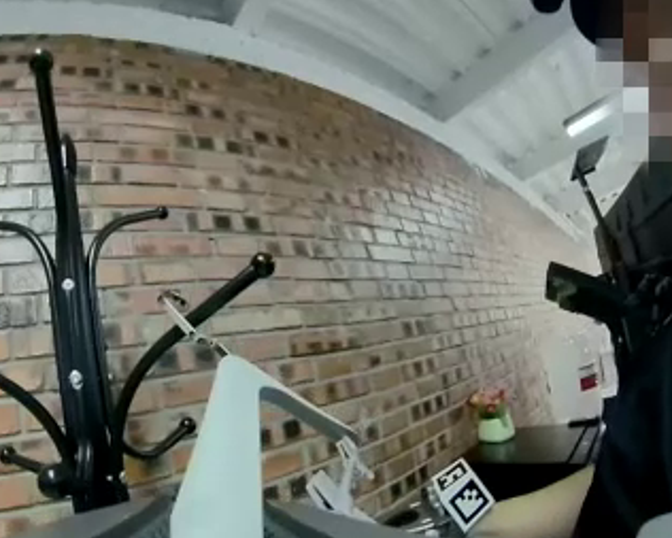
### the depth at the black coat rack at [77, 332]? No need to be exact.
The depth is 0.22 m.

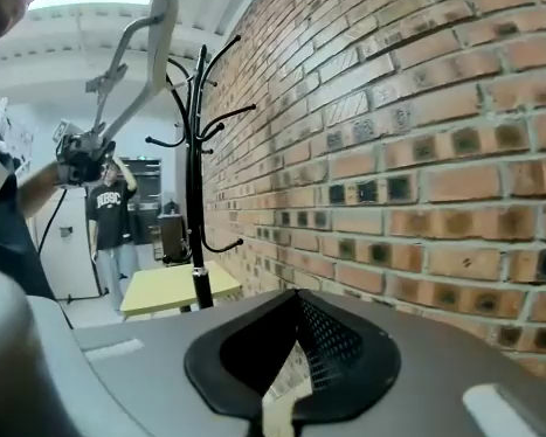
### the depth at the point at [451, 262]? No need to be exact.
The depth is 0.19 m.

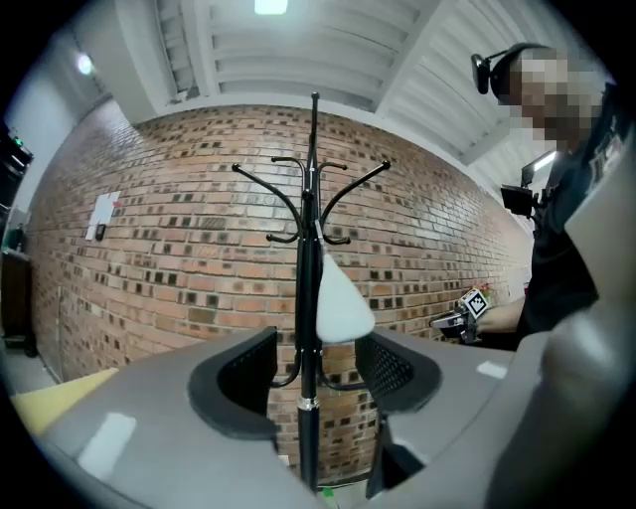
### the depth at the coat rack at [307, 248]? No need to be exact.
The depth is 0.32 m.

